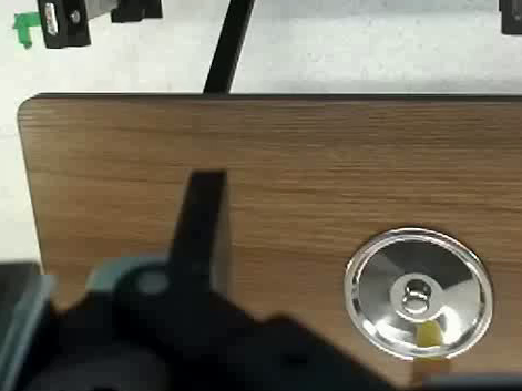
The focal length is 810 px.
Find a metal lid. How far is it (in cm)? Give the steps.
Location: (417, 276)
Edges: (345, 292), (491, 292)
Span in the image = 491 - 345 = 146 px
Real span ~ 9.8 cm
Depth = focal length * real span / span in the image = 810 * 9.8 / 146 = 54.4 cm
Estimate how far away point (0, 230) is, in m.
1.53
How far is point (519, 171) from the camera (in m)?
0.50
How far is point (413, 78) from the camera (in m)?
1.23
